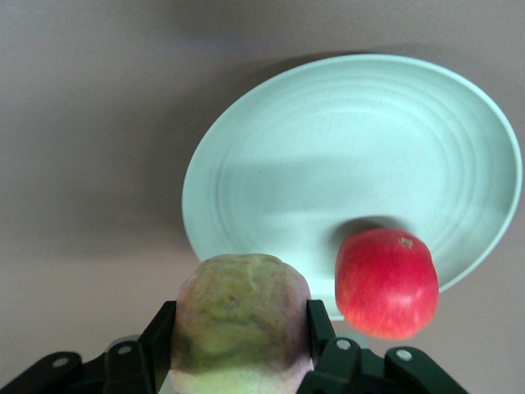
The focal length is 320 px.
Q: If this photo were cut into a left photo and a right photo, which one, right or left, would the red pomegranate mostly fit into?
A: right
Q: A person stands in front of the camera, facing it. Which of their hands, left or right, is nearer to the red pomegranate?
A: left
